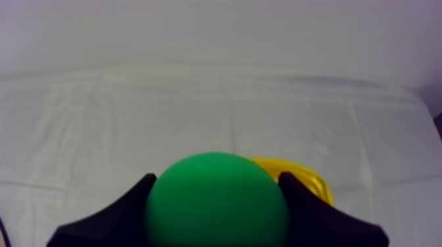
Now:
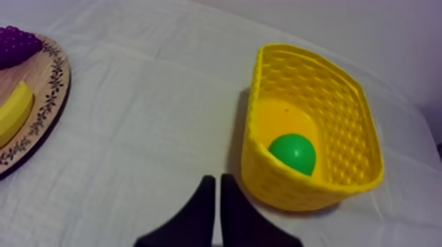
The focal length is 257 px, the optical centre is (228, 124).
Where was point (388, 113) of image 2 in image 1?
[379, 131]
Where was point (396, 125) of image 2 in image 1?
[390, 143]
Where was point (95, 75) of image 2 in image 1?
[27, 233]
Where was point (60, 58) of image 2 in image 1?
out of view
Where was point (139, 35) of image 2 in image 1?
[50, 157]
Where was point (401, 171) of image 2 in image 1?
[396, 215]
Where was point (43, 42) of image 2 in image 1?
out of view
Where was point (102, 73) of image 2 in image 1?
[33, 229]
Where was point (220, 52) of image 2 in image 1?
[140, 146]
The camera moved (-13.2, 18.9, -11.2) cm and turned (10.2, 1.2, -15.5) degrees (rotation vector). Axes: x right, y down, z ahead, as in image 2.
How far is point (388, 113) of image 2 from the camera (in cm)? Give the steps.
Match in image 1: (379, 131)
Lens distortion: too large to triangulate
Depth by eye ≈ 53.2 cm
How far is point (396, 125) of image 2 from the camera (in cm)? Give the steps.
Match in image 1: (390, 143)
Lens distortion: too large to triangulate
Depth by eye ≈ 51.9 cm
